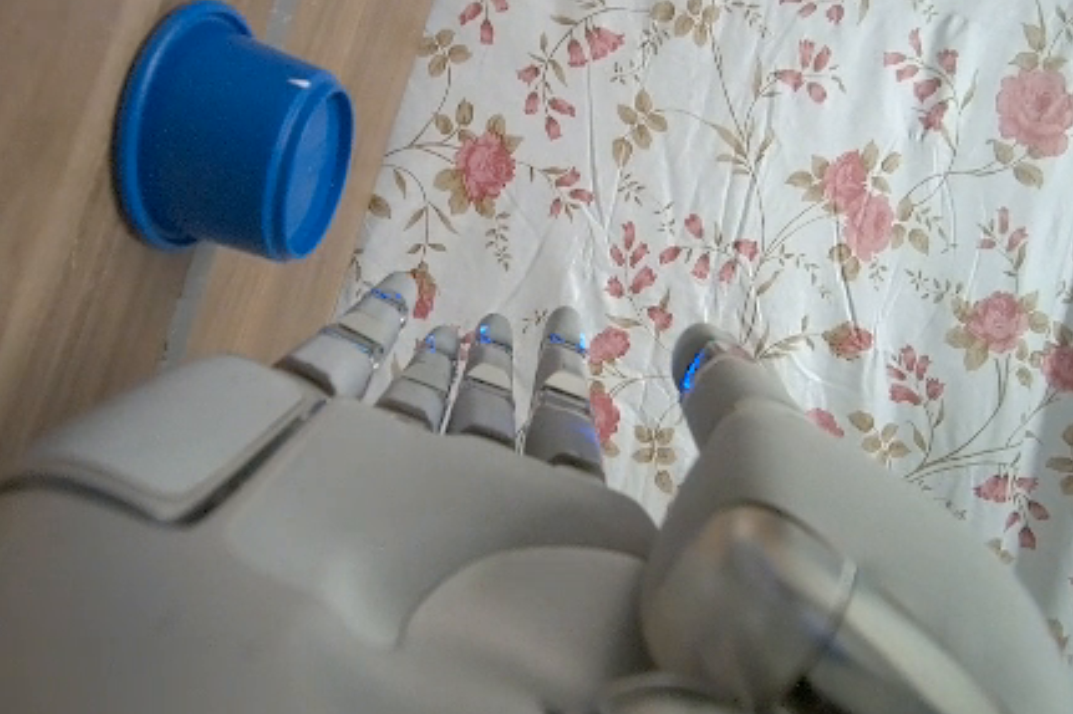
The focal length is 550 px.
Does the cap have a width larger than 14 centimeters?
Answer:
no
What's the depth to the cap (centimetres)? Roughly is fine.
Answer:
approximately 17 centimeters
